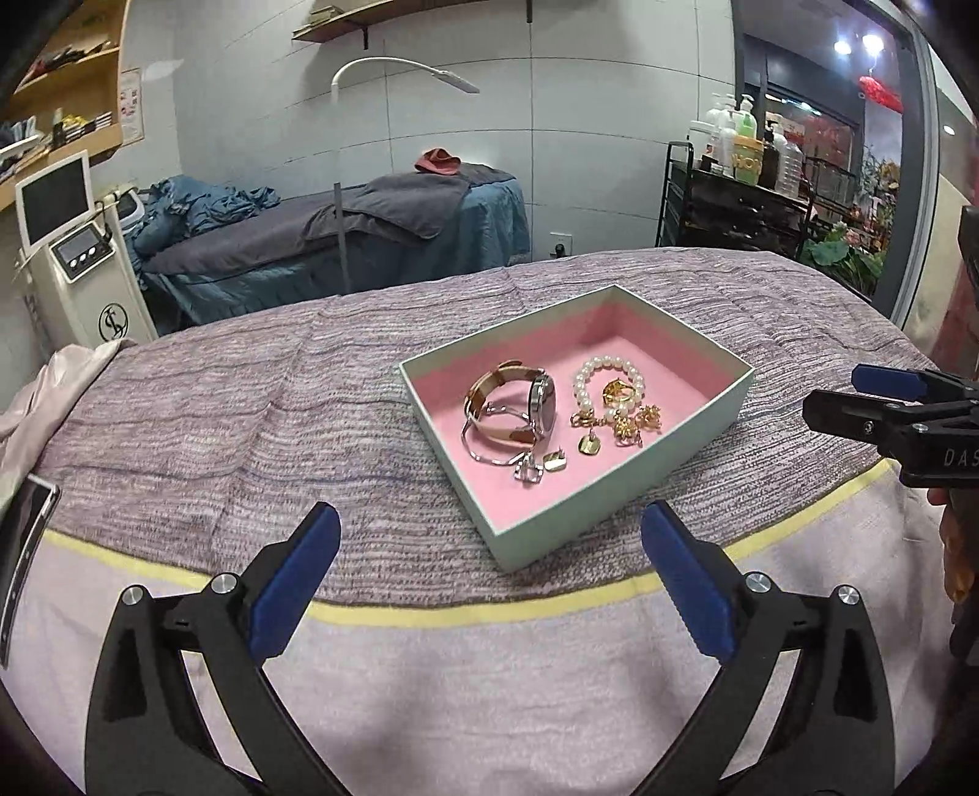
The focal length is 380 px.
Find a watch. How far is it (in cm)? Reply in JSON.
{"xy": [542, 401], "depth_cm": 23.1}
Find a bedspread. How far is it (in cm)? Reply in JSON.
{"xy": [208, 438], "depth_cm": 25.5}
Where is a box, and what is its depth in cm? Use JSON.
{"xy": [698, 382], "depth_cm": 25.8}
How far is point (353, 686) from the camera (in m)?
0.128
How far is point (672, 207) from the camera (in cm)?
89.3
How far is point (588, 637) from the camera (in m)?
0.149
